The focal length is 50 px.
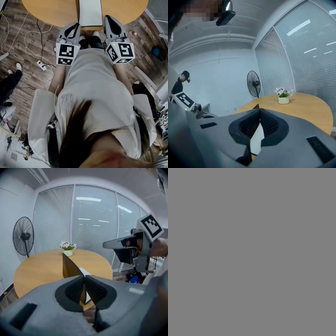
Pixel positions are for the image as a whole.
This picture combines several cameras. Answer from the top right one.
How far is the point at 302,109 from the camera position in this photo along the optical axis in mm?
247

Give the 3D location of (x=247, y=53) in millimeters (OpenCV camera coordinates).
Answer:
(-199, -1238, 1889)

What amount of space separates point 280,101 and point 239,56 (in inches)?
78.54

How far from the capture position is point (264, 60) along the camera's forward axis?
1.42 m

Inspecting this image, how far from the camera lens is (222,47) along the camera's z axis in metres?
1.64

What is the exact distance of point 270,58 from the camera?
1.16 m

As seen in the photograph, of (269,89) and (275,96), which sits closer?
(275,96)

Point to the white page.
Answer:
[257, 139]

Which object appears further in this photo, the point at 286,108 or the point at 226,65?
the point at 226,65

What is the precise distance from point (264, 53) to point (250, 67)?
71.2 centimetres

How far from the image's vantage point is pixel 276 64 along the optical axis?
40.24 inches

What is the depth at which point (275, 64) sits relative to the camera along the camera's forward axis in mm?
1059

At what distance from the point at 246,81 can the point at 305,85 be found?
1.61m

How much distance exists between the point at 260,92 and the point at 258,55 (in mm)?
1364

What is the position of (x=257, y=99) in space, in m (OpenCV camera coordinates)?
(0.087, 0.281, 0.866)

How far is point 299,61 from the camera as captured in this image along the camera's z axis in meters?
0.54

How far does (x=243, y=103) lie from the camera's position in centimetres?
166.2

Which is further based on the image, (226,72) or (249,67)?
(249,67)
